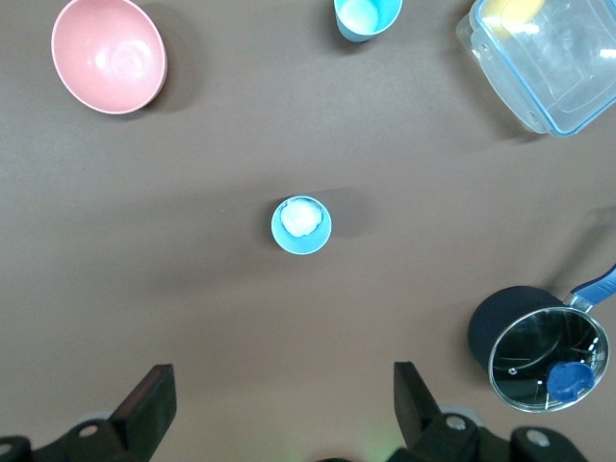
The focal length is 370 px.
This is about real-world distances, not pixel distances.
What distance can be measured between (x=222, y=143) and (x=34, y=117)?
26.6 cm

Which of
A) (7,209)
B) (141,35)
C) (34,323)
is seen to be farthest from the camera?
(34,323)

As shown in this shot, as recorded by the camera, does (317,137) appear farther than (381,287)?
No

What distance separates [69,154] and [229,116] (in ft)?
0.78

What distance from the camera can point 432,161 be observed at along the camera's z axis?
21.13 inches

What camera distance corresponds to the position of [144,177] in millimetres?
540

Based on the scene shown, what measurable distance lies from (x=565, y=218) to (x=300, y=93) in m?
0.44

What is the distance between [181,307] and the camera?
0.59m

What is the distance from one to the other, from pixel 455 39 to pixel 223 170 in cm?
36.5

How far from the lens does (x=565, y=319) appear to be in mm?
542

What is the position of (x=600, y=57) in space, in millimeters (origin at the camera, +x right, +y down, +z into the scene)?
(364, -220, 464)

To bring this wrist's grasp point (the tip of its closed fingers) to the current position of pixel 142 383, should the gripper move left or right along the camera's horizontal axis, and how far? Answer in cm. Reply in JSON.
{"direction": "left", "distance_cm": 4.9}

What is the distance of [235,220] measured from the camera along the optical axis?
0.56 m

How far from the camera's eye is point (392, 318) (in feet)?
1.97

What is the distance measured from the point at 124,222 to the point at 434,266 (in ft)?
1.57

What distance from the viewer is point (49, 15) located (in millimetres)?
485

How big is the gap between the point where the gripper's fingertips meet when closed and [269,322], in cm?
44.9

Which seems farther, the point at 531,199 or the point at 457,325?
the point at 457,325

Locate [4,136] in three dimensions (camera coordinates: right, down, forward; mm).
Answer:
(-434, -137, 523)

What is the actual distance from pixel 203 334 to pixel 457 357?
423 millimetres

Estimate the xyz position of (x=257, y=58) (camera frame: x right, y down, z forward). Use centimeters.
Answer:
(-7.1, -23.5, 50.0)

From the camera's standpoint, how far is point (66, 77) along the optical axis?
1.544 feet

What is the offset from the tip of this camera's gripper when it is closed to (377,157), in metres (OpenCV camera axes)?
(0.107, -0.168, 0.371)

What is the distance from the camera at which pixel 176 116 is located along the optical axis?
20.43 inches

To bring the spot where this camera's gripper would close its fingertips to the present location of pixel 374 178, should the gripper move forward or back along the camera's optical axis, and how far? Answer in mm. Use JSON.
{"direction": "forward", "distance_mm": 379}

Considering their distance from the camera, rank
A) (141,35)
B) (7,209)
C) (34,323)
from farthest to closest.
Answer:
(34,323) → (7,209) → (141,35)

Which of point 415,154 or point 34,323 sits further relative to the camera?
point 34,323
